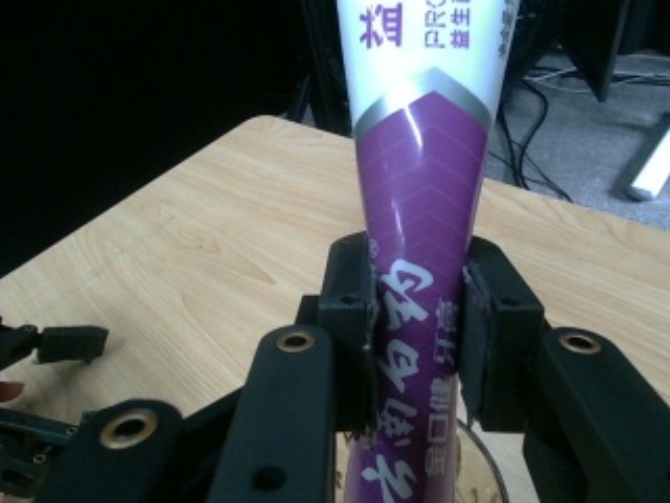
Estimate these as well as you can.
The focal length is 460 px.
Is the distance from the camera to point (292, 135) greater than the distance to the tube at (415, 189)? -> yes
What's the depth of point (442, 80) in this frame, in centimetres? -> About 7.5cm from the camera.
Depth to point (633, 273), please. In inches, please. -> The depth is 12.1in.
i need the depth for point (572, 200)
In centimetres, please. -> Point (572, 200) sits about 122.2cm away.
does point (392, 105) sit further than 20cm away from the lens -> no
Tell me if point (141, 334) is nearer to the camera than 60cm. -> yes
